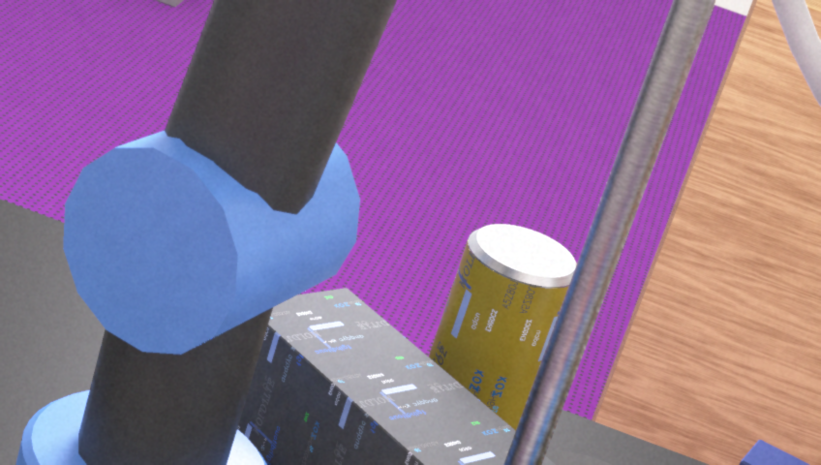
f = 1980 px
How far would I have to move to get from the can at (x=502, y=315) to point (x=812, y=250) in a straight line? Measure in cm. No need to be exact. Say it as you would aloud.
One hundred seventy-five centimetres
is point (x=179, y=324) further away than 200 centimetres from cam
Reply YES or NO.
NO
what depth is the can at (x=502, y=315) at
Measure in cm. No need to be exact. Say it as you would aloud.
One hundred ten centimetres
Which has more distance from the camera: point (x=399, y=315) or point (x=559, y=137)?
Point (x=559, y=137)
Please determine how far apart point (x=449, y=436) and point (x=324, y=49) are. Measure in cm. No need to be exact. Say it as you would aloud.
Twenty-five centimetres
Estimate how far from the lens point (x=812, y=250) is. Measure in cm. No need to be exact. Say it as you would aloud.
Two hundred seventy-seven centimetres
